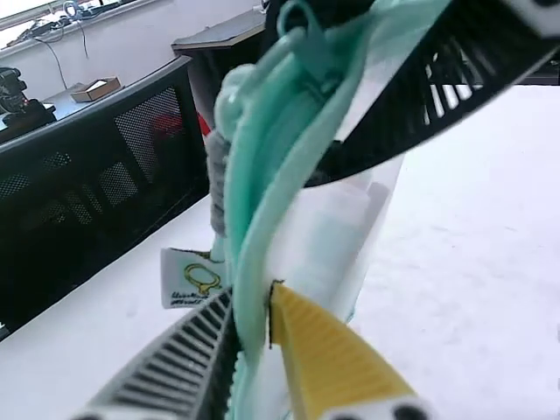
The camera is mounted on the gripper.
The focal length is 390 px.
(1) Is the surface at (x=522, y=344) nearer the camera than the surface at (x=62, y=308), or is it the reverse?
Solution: surface at (x=522, y=344)
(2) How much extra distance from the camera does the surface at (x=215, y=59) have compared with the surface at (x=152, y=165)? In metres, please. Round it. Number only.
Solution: 1.38
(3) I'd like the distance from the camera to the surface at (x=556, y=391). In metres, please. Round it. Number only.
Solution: 0.25
